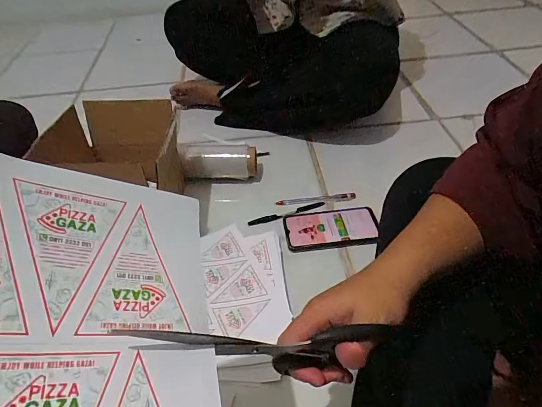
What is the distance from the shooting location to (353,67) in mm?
938

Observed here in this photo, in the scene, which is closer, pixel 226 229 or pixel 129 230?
pixel 129 230

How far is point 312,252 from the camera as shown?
0.606 meters

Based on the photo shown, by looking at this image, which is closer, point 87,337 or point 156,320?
point 87,337

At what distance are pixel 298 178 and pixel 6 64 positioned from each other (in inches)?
55.54

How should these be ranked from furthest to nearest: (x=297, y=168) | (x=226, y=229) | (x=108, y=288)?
(x=297, y=168), (x=226, y=229), (x=108, y=288)

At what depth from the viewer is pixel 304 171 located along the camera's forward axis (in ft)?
2.603

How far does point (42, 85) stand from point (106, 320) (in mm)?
1726

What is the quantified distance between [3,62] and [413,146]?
5.266 feet

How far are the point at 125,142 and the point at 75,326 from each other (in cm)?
55.1

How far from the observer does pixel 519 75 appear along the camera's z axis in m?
1.108

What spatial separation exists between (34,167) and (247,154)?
1.707 feet

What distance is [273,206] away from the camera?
67.7 cm

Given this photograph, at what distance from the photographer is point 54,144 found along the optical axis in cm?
62.1

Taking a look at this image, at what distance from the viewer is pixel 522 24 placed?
123.7 centimetres

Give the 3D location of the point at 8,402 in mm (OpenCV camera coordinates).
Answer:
(-108, 82, 139)

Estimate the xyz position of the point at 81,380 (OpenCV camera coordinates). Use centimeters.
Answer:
(-8.8, 8.2, 15.8)

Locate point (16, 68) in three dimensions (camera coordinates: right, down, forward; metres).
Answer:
(-1.070, -0.565, 1.421)

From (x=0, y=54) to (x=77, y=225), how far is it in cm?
165.6

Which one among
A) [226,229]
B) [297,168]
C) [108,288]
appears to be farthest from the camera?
[297,168]

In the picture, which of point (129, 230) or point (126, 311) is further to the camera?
point (129, 230)

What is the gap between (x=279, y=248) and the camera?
0.609m

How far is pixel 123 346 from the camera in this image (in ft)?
0.581
